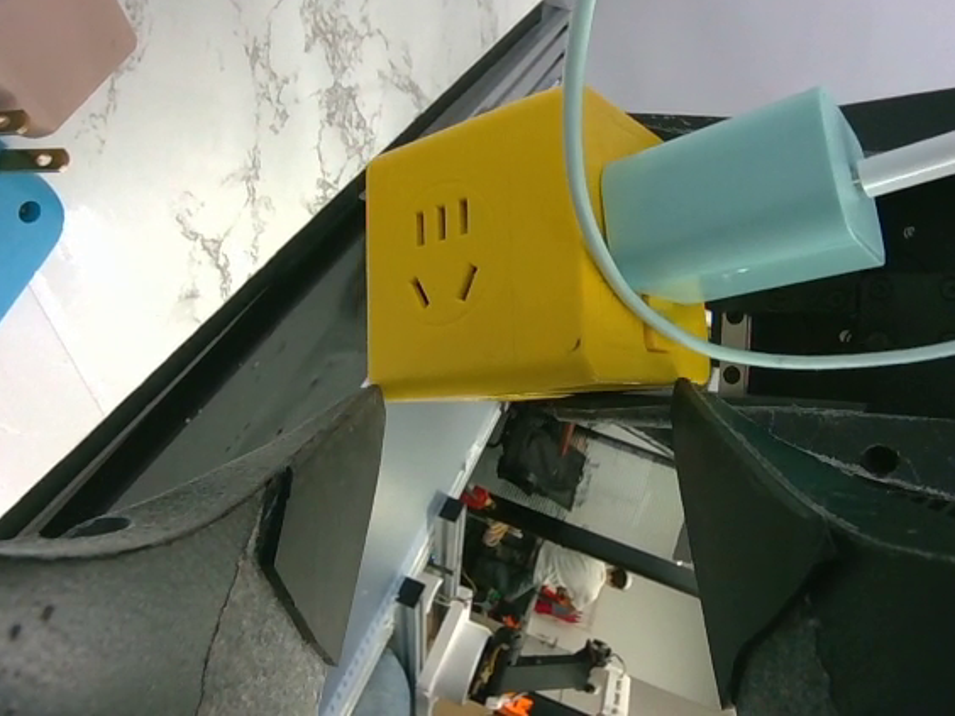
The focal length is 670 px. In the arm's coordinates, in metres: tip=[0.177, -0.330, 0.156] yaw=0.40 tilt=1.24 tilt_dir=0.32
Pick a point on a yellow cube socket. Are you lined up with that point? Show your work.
Yellow cube socket: pixel (490, 300)
Where the gripper would land if lowered straight down: (50, 249)
Gap right in the picture ≈ 0.004 m
Gap up in the picture ≈ 0.025 m (measured parallel to the ground, though from here the point appears below the landing spot)
Picture right, in the arm's axes = (cos(yaw), sin(yaw)) = (cos(0.40), sin(0.40)) = (0.921, 0.389)
Picture up, in the arm's axes = (-sin(yaw), cos(yaw)) = (-0.389, 0.921)
Move = gap right · picture right + gap up · picture up = 0.004 · (0.921, 0.389) + 0.025 · (-0.389, 0.921) = (-0.006, 0.025) m
Goal = tip + move = (0.177, -0.330) + (-0.006, 0.025) = (0.171, -0.305) m
Distance to move = √((-0.006)² + 0.025²) = 0.026 m
Lined up (within 0.02 m)? 0.026 ≥ 0.02, so no
